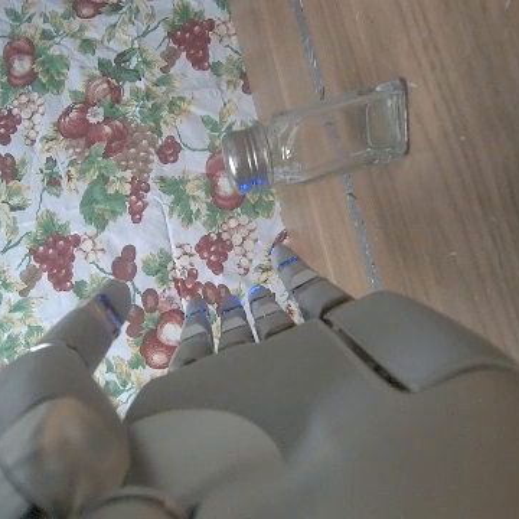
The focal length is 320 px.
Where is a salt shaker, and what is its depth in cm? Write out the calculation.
Position in the image: (338, 136)
Endpoints: (227, 167), (406, 116)
Size in pixels = sqrt((406 - 227)^2 + (167 - 116)^2) = 186 px
Real size ≈ 10.1 cm
Depth = focal length * real size / size in pixels = 320 * 10.1 / 186 = 17.4 cm
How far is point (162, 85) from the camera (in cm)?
56.8
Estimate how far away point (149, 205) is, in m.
0.537
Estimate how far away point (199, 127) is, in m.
0.554
